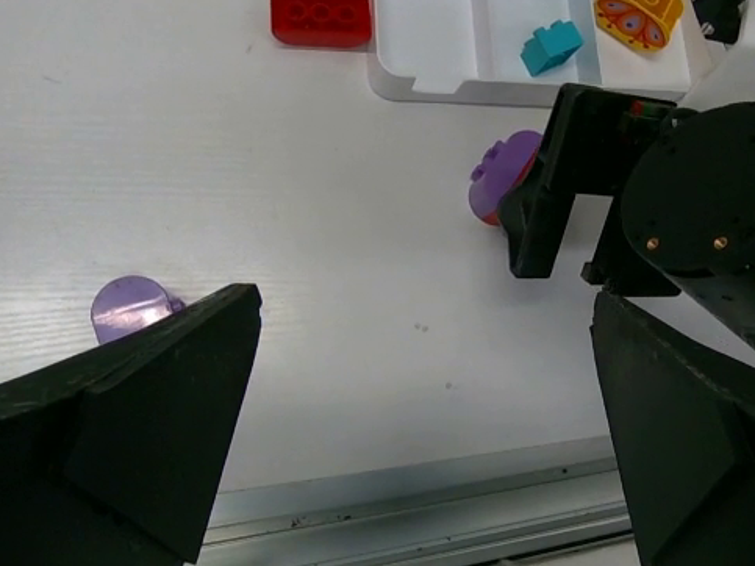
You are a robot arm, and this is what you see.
Suppose the purple cap at (500, 169) gets bumped rightward in the photo. Does that move it toward the centre?
Answer: no
If the purple cap at (500, 169) swapped spots with whatever lies at the centre of the frame, would the purple cap at (500, 169) head left or right?
Answer: left
